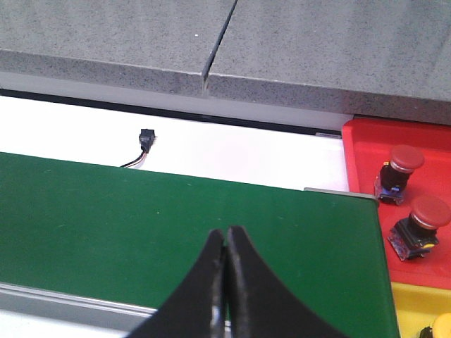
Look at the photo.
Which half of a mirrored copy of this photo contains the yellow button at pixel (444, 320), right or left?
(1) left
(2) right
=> (1) left
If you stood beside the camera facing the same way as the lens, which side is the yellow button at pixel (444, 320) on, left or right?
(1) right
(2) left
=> (1) right
